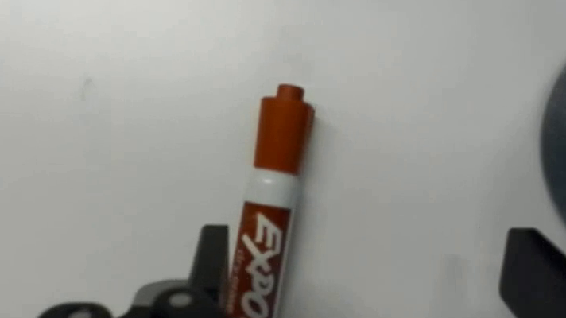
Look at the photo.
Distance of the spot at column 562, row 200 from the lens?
195 millimetres.
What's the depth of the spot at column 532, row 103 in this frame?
205 millimetres.
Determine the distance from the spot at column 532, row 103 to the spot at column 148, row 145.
133 millimetres.
